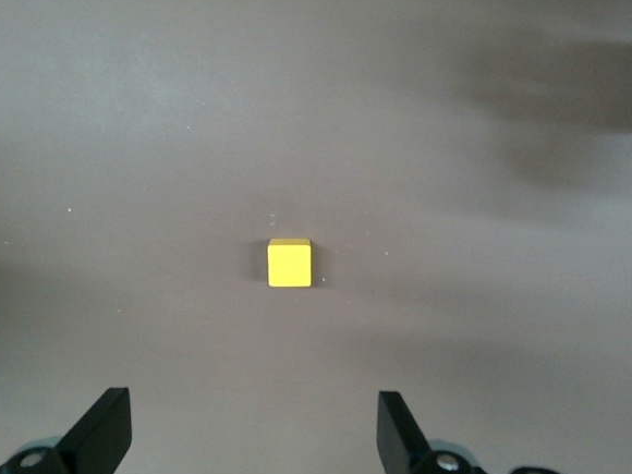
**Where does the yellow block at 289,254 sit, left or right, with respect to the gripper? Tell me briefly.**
Aligning the TCP with the yellow block at 289,254 requires a shift to the right.

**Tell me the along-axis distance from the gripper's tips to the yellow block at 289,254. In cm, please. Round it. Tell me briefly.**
The approach-axis offset between the TCP and the yellow block at 289,254 is 33 cm.

